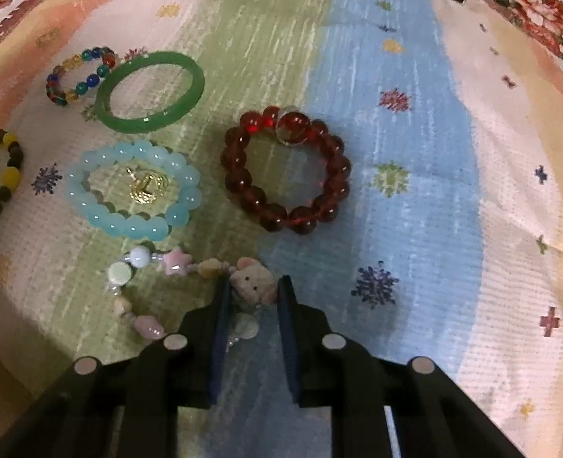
viewer distance to pixel (216,350) (centimeters) ... 8.0
pixel (358,10) / pixel (341,360) distance (centimeters) ... 27.9
distance camera to pixel (390,288) (centimeters) ... 13.1
pixel (214,432) camera distance (centimeters) ... 10.2
